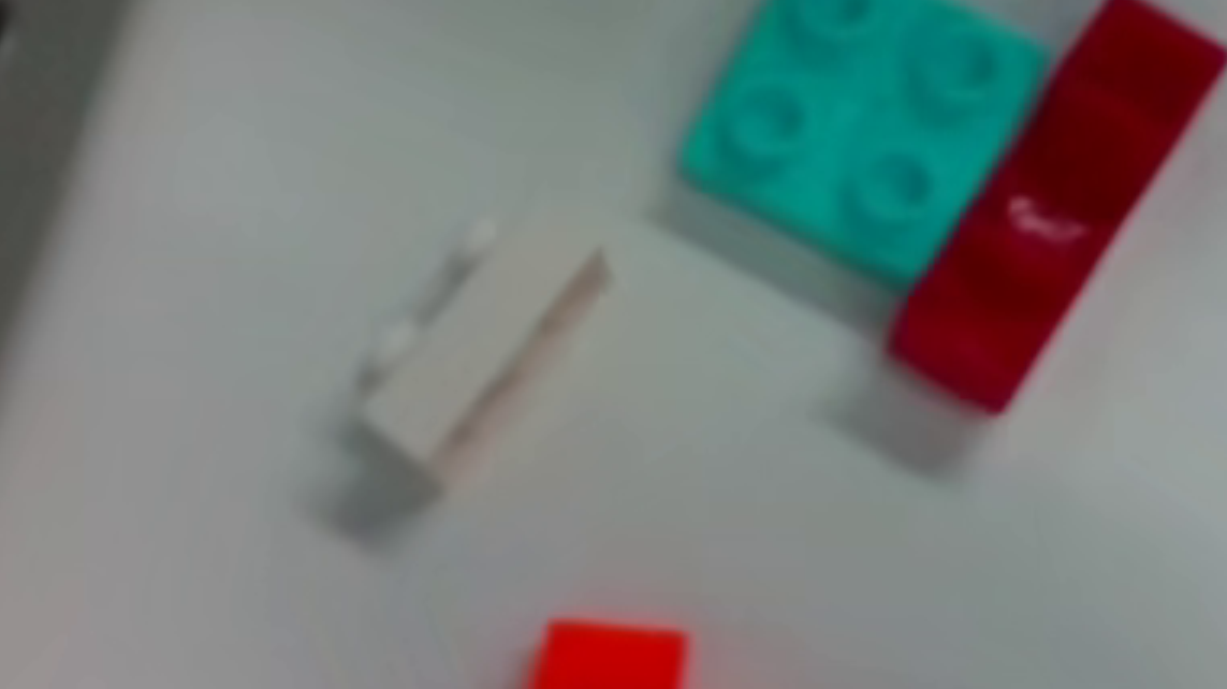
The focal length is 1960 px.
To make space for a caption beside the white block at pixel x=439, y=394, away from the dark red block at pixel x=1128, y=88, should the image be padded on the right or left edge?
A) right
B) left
B
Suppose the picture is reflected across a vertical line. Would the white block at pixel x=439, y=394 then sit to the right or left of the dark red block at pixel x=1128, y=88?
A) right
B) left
A
